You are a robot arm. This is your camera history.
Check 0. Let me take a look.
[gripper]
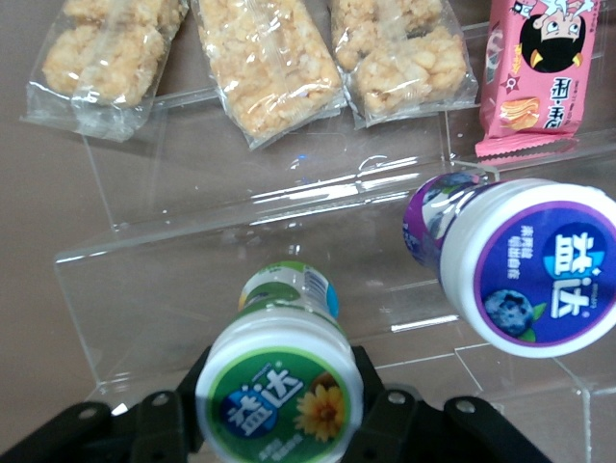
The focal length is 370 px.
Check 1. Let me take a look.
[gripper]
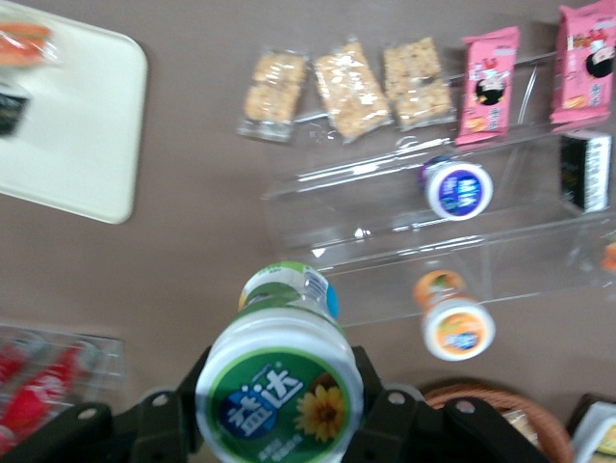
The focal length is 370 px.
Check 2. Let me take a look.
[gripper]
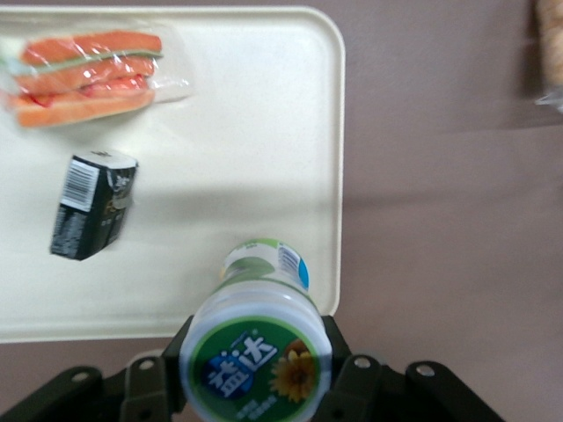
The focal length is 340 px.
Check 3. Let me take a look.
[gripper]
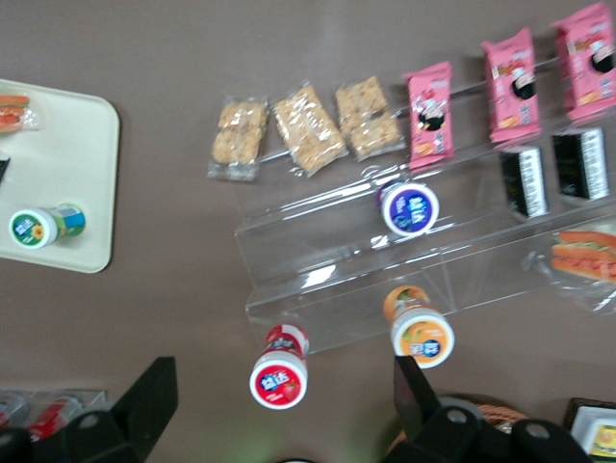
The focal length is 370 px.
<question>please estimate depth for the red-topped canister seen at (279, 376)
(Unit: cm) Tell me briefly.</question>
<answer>35.2 centimeters.</answer>
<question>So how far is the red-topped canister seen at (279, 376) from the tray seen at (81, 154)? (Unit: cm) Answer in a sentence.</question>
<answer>They're about 45.0 centimeters apart.</answer>
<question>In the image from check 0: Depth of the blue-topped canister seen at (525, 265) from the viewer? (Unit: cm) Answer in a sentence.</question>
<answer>It's roughly 10.7 centimeters from the lens.</answer>
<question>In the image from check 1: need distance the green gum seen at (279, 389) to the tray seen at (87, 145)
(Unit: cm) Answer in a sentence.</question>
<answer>They're about 56.1 centimeters apart.</answer>
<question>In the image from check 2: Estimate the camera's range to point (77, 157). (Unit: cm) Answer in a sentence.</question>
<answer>The camera is 22.5 centimeters from point (77, 157).</answer>
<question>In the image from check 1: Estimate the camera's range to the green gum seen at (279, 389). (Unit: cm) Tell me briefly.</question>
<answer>Around 11.5 centimeters.</answer>
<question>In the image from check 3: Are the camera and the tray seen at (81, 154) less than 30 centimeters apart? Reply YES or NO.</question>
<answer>NO</answer>
